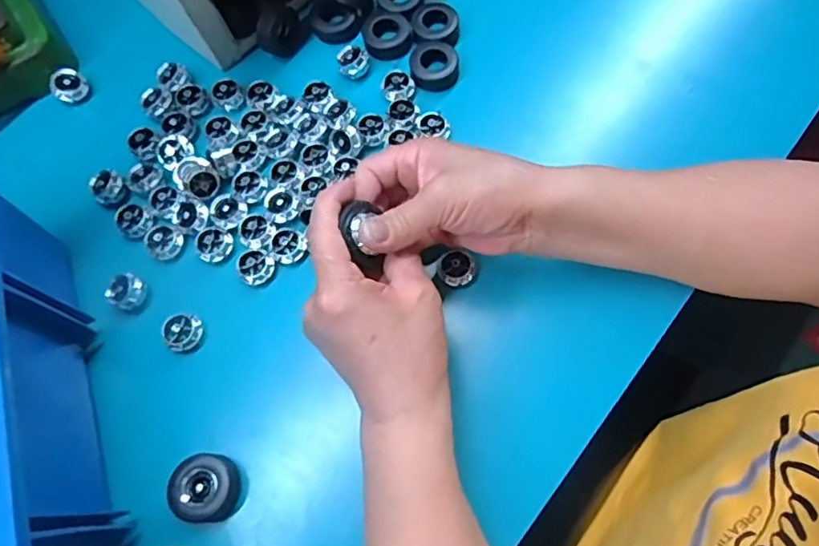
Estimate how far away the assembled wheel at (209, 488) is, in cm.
35.1
